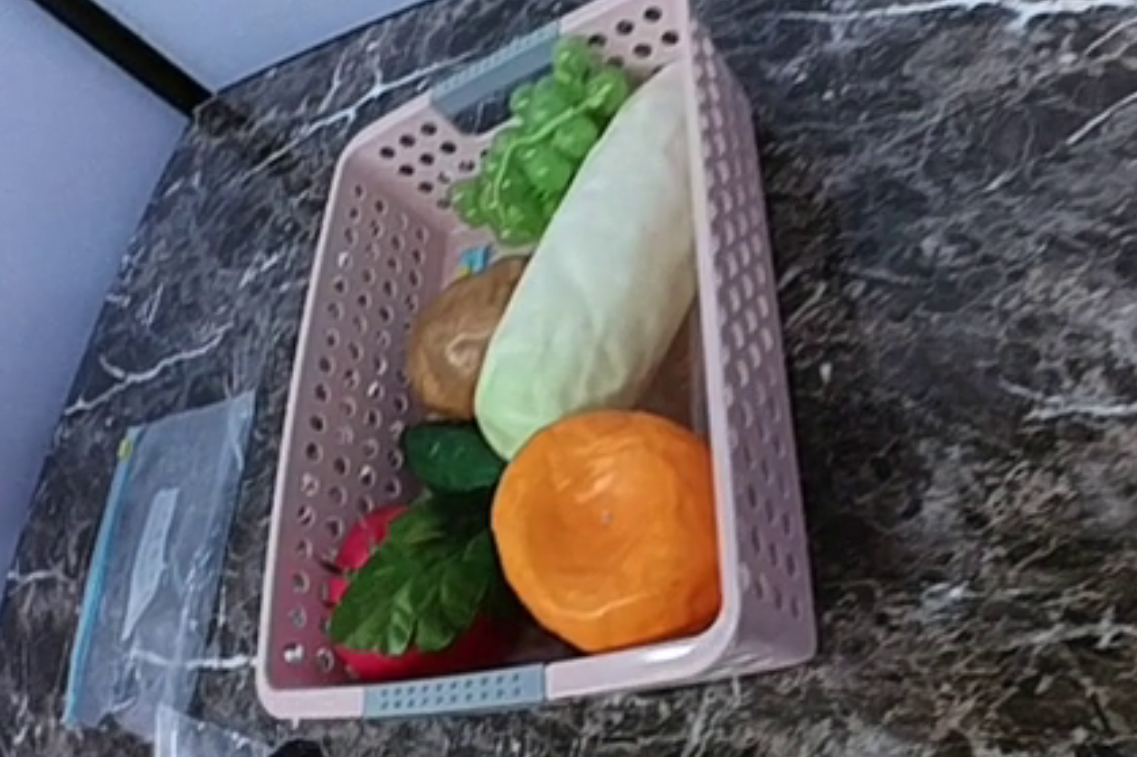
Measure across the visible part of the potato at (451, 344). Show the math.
Real size ~ 6.4 cm
Edges: (429, 411), (477, 273)
Size in pixels = sqrt((477 - 429)**2 + (411 - 273)**2) = 146 px
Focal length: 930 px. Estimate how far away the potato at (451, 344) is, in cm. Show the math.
Distance = focal length * real size / size in pixels = 930 * 6.4 / 146 = 40.8 cm
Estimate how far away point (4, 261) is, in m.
0.72
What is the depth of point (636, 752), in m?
0.32
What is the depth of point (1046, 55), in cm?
37.4
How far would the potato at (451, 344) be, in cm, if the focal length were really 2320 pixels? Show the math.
Distance = focal length * real size / size in pixels = 2320 * 6.4 / 146 = 101.7 cm
